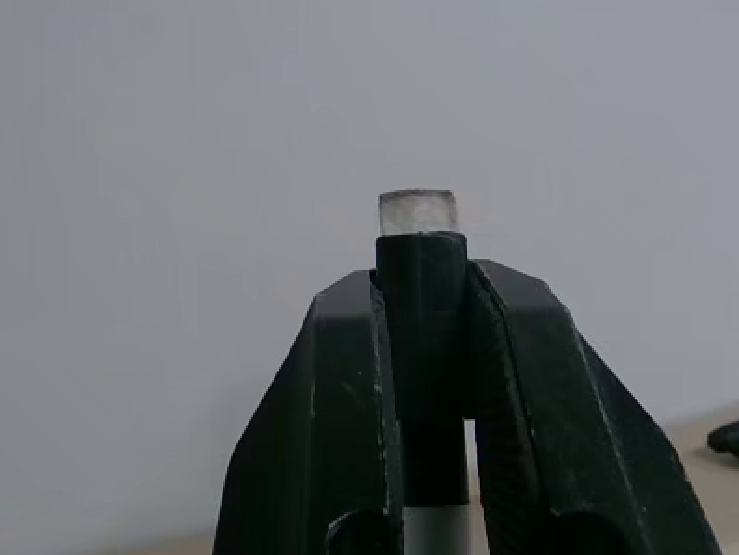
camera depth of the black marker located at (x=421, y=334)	3.7in
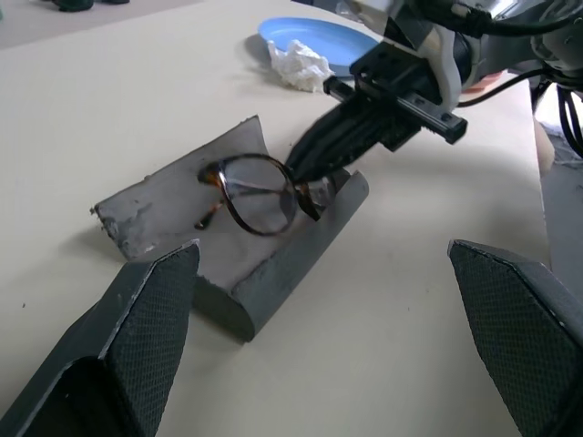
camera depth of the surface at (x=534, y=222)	12.6in
